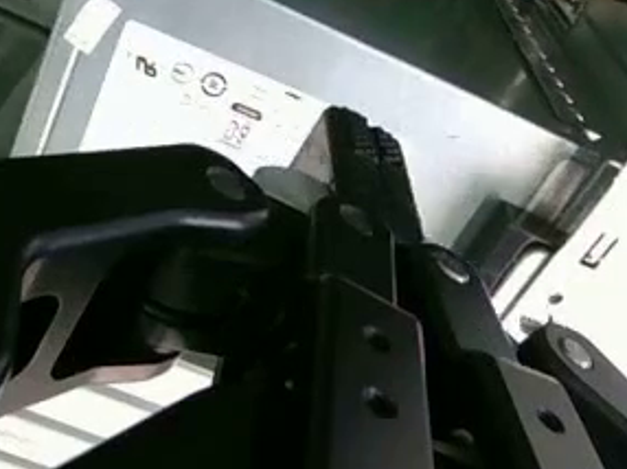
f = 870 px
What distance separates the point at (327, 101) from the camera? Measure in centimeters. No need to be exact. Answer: Somewhere near 22 centimeters.
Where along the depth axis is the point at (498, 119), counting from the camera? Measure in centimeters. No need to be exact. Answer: The depth is 22 centimeters.
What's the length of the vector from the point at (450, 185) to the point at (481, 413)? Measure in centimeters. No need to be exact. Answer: Looks like 14 centimeters.
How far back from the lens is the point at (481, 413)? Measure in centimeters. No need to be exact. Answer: Somewhere near 10 centimeters.
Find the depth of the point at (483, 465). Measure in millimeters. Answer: Close to 92 millimeters.
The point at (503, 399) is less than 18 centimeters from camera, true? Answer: yep
